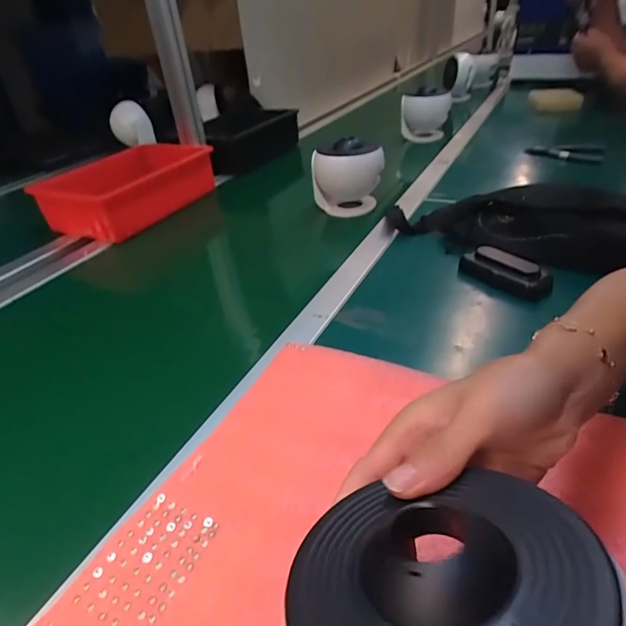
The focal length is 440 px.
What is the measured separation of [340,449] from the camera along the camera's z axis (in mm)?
355

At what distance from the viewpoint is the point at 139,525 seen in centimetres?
31.0

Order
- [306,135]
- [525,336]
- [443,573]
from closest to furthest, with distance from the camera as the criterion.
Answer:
[443,573], [525,336], [306,135]

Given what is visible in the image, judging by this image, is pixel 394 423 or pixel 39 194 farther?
pixel 39 194

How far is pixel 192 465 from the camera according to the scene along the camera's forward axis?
0.342 m

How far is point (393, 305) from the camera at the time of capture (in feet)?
1.687

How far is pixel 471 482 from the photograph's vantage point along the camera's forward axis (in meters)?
0.181

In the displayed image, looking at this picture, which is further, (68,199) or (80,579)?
(68,199)

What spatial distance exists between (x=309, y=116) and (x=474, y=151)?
1258 millimetres

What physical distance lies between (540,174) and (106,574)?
34.98 inches

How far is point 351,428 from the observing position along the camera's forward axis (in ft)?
1.209

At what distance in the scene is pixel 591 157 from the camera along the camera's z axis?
82.5cm

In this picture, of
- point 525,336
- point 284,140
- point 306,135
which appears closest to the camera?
point 525,336

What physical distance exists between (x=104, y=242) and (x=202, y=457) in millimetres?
553

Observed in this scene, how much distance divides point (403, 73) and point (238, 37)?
54.7 centimetres

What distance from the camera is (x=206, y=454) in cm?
35.5

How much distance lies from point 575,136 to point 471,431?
3.810ft

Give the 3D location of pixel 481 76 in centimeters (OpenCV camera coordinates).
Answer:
(47.6, -66.6, 123.9)

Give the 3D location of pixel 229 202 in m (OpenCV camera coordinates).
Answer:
(-0.189, -0.249, 0.991)

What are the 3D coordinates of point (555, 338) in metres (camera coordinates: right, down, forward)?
(0.129, 0.014, 0.234)

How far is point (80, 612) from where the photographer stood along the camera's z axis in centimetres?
26.7

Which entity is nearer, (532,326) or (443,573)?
(443,573)

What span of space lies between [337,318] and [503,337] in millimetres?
182
